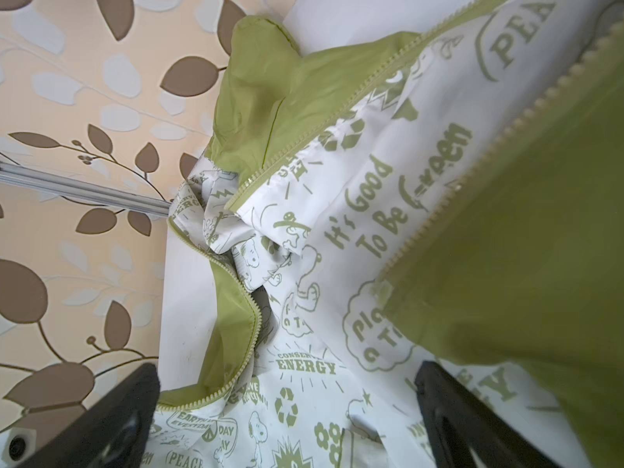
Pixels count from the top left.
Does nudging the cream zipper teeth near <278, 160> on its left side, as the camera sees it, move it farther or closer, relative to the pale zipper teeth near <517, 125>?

Closer.

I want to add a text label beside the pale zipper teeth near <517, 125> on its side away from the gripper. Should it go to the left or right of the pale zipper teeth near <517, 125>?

Right.

